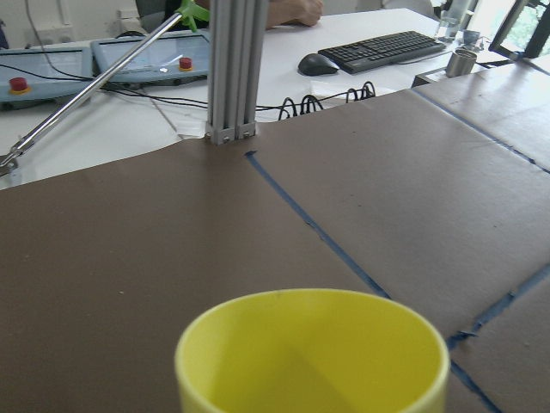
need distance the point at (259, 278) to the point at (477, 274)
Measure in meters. distance from the point at (259, 278) to the point at (477, 274) is roughly 0.235 meters
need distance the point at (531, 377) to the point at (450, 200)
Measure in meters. distance from the point at (531, 377) to the point at (450, 200) is roughly 0.237 meters
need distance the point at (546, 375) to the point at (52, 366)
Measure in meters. distance from the point at (546, 375) to the point at (52, 366) is roughly 0.414 meters
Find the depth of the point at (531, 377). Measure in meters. The distance from the camera to the point at (531, 377) is 0.345 meters.
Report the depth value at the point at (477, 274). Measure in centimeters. The point at (477, 274) sits 42.9 centimeters from the camera.
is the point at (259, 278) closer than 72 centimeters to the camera yes
